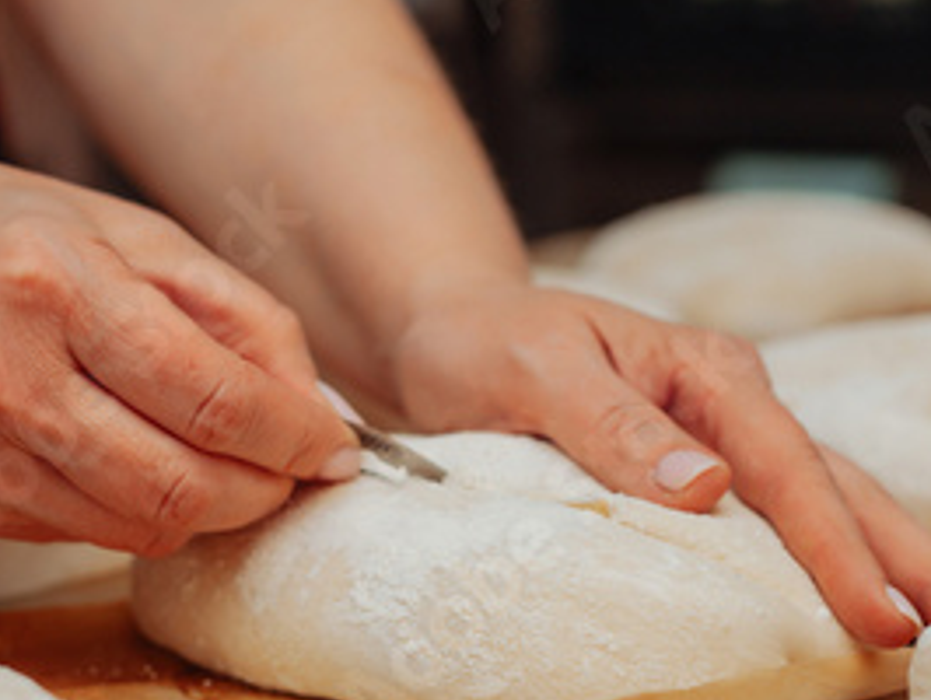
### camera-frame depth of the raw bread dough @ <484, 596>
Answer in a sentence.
Relative to the camera, the raw bread dough @ <484, 596> sits at a depth of 795 mm.

